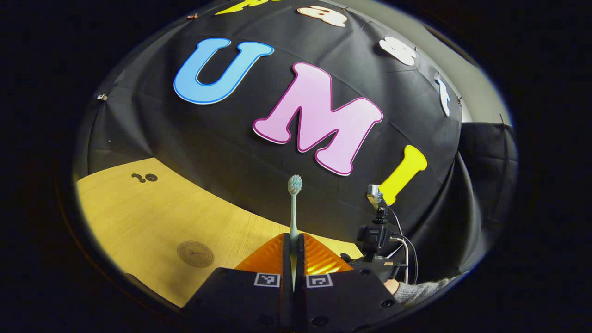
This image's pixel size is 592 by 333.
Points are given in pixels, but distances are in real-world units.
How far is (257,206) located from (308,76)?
0.553 metres

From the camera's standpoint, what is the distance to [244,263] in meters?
0.077

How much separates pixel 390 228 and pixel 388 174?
375mm

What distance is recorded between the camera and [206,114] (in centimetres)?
37.5

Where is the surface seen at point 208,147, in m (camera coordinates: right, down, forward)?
(-0.291, -0.083, 0.433)

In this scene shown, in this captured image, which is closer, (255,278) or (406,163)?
(255,278)

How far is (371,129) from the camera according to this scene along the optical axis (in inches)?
17.40

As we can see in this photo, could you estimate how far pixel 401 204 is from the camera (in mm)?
559

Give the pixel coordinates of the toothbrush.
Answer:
(293,210)

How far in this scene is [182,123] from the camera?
1.251 ft

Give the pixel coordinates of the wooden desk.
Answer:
(138, 217)

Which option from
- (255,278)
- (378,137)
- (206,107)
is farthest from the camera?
(378,137)

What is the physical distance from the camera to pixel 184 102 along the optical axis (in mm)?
342

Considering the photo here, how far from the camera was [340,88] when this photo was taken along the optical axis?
0.387 metres

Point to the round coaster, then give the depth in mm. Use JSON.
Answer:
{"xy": [195, 254], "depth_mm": 244}

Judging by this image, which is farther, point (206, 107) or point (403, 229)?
point (403, 229)

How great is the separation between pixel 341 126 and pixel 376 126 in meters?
0.140

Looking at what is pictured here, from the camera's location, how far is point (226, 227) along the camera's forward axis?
0.413 m

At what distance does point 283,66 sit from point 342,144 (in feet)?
1.117

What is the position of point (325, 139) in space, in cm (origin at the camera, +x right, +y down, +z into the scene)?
(9.3, -10.4, 44.1)
